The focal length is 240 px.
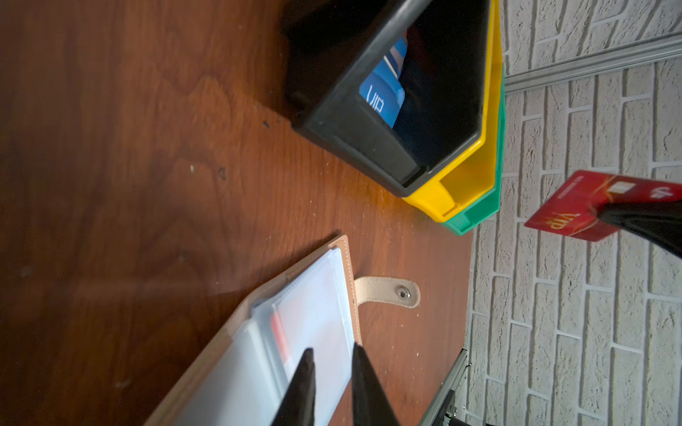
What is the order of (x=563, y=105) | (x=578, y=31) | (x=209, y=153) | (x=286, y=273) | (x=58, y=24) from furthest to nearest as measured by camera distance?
(x=563, y=105)
(x=578, y=31)
(x=286, y=273)
(x=209, y=153)
(x=58, y=24)

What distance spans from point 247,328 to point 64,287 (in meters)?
0.064

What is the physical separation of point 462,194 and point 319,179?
0.192m

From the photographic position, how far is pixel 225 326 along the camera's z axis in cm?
10.6

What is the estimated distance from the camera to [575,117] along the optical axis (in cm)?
63.1

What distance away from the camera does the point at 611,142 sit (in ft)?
1.931

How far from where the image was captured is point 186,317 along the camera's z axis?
9.6 cm

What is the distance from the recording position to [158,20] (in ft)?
0.281

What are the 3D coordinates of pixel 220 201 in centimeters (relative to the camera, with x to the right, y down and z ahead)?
(-5.1, -0.8, 10.6)

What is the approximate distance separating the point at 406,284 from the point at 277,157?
0.413ft

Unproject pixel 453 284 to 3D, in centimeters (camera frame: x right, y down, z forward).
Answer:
(25.7, 12.9, 51.8)

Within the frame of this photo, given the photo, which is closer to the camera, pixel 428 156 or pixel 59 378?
pixel 59 378

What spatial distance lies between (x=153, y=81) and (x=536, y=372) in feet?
2.987

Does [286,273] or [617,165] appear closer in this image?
[286,273]

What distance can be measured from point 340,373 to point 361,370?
10.9cm

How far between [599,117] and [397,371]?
0.796 m

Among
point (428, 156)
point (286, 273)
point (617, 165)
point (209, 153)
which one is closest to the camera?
point (209, 153)

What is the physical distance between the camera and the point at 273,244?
0.129 meters

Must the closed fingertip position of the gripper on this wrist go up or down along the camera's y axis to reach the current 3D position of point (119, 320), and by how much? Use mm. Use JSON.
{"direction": "up", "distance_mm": 20}

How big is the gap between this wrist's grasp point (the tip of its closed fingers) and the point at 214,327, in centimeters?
5.4

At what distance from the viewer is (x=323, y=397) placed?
0.155 metres

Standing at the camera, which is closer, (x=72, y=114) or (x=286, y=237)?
(x=72, y=114)

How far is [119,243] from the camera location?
79 millimetres

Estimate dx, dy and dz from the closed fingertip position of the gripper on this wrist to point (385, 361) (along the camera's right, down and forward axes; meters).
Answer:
(0.054, 0.087, 0.156)

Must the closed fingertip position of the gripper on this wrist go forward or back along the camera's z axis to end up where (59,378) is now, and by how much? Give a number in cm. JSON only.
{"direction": "back", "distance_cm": 2.4}

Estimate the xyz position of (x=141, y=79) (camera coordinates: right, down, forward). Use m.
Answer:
(-0.067, -0.046, 0.083)

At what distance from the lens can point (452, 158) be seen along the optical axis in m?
0.172
